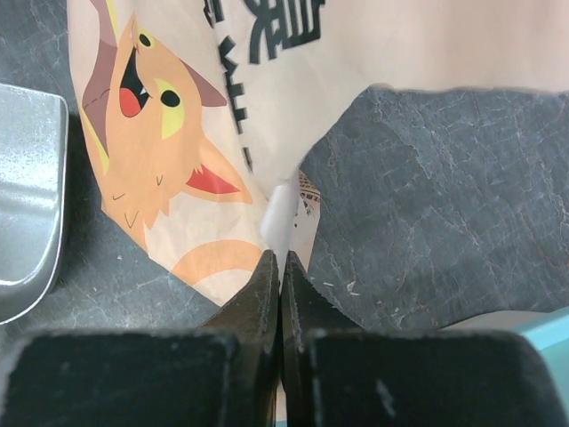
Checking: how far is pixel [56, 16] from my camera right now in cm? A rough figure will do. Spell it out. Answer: twenty-five centimetres
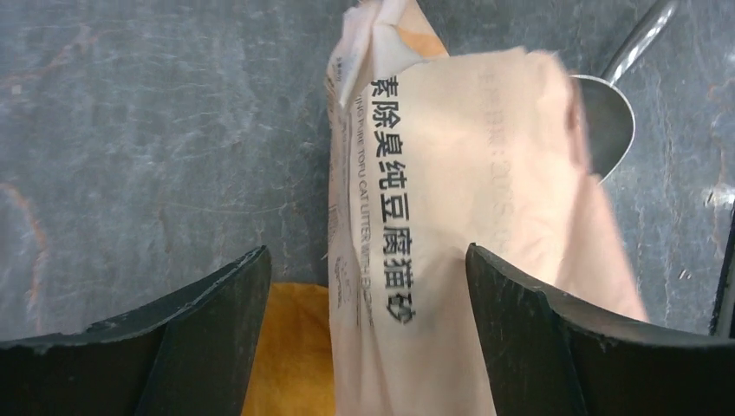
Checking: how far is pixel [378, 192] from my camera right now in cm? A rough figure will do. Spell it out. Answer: fourteen centimetres
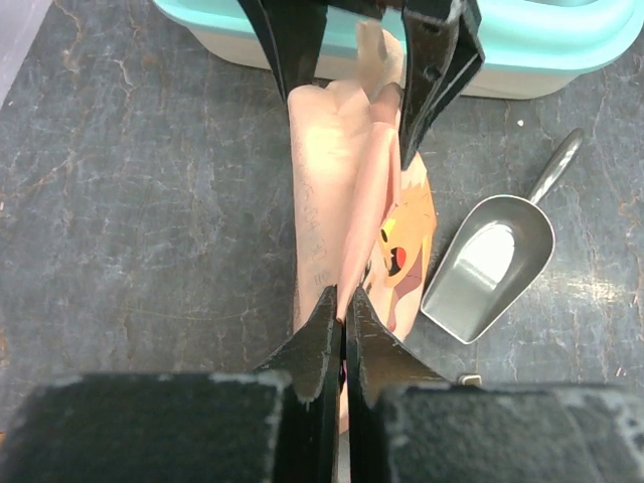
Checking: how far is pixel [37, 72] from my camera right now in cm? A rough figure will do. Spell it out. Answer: fifty centimetres
